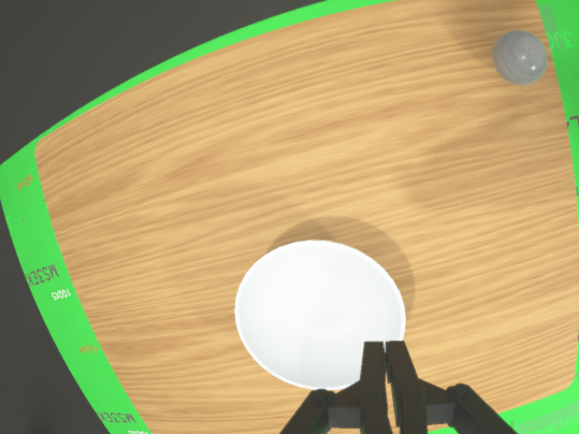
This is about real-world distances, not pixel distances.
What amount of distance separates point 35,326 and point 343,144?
5.327 ft

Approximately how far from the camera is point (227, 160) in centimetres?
28.3

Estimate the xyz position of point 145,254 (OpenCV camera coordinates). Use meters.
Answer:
(-0.137, 0.034, 0.317)

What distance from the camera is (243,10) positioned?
0.830 meters

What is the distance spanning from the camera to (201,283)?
1.023 feet

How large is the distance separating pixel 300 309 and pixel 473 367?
0.174m

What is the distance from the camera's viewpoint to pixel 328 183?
10.66 inches

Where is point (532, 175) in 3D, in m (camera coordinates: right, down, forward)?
(0.193, -0.034, 0.236)

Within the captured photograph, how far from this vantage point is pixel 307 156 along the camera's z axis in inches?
10.61

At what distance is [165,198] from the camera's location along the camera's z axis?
0.986ft

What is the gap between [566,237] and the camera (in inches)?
9.42

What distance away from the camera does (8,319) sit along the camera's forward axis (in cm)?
130.4

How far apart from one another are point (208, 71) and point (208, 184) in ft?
0.304

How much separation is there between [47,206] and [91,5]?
96.6cm

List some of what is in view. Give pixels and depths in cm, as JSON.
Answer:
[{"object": "bowl", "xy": [317, 312], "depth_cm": 29.2}, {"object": "ball", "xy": [519, 57], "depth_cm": 18.6}]
